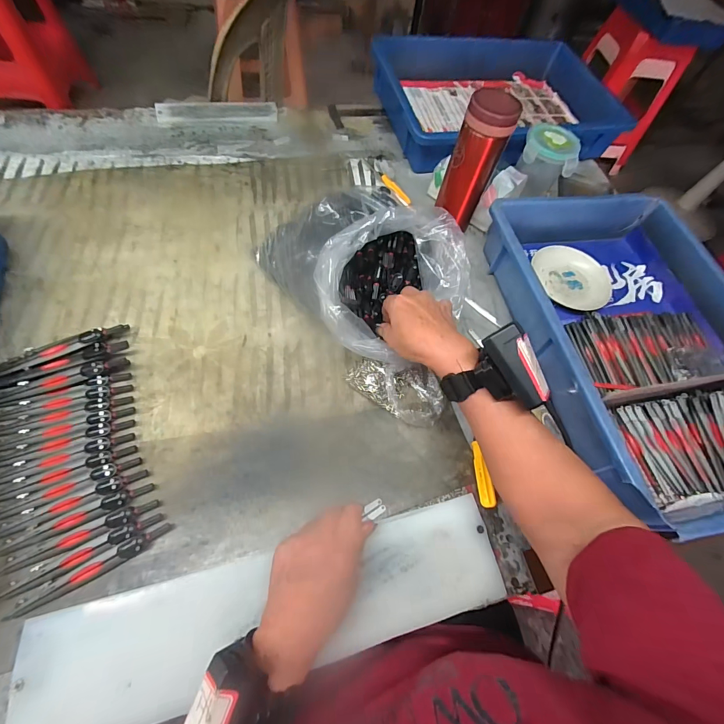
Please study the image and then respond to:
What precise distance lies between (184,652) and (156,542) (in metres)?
0.090

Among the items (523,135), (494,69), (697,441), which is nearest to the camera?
(697,441)

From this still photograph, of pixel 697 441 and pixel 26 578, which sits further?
pixel 697 441

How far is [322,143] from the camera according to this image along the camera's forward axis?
0.618m

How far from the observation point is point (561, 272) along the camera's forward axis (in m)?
0.550

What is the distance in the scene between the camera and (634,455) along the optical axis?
418 millimetres

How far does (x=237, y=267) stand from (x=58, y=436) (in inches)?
10.76

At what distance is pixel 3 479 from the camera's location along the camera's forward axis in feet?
1.086

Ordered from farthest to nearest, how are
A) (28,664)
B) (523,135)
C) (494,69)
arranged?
1. (494,69)
2. (523,135)
3. (28,664)

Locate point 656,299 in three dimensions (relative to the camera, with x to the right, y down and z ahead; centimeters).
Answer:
(45.5, -9.7, 55.0)

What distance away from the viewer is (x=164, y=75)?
5.987ft

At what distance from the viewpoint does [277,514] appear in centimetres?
35.1

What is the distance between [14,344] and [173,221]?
242mm

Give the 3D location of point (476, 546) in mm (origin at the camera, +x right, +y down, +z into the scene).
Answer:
(114, 182, 352)

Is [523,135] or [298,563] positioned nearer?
[298,563]

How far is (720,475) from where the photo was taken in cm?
39.4

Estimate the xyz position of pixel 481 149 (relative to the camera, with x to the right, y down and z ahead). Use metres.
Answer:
(0.147, -0.260, 0.437)

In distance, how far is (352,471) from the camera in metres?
0.377

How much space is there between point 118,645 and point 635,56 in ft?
7.509

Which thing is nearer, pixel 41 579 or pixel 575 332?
pixel 41 579

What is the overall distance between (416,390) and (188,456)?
0.258 meters

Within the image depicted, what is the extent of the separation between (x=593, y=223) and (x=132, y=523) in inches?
28.45

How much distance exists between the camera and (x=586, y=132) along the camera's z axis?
640 millimetres
